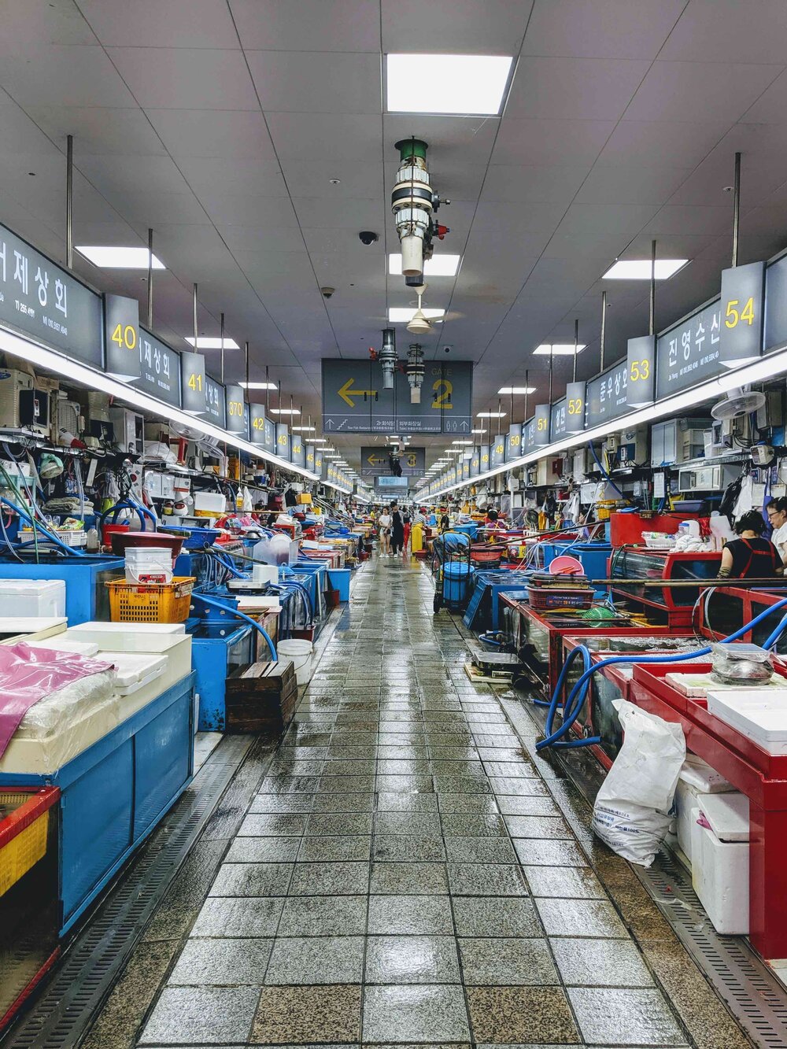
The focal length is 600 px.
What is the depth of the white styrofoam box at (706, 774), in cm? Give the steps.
Opposite edges: (686, 754), (732, 791)
Real span ≈ 24.6 cm
Span in pixels = sqrt((732 - 686)^2 + (791 - 754)^2) = 59 px
Distance from the camera = focal length * real span / span in pixels = 600 * 24.6 / 59 = 250.2 cm
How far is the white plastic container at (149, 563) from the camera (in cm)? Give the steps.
Opposite edges: (124, 565), (173, 565)
Real span ≈ 33.2 cm
Span in pixels = 173 - 124 = 49 px
Distance from the camera = focal length * real span / span in pixels = 600 * 33.2 / 49 = 406.5 cm
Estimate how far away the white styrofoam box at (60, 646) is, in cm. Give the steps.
Opposite edges: (30, 642), (97, 654)
Real span ≈ 31.8 cm
Span in pixels = sqrt((97 - 30)^2 + (654 - 642)^2) = 68 px
Distance from the camera = focal length * real span / span in pixels = 600 * 31.8 / 68 = 280.6 cm
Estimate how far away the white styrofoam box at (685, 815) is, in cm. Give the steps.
Opposite edges: (691, 785), (685, 857)
Real span ≈ 32.0 cm
Span in pixels = sqrt((691 - 685)^2 + (857 - 785)^2) = 72 px
Distance from the camera = focal length * real span / span in pixels = 600 * 32.0 / 72 = 266.7 cm
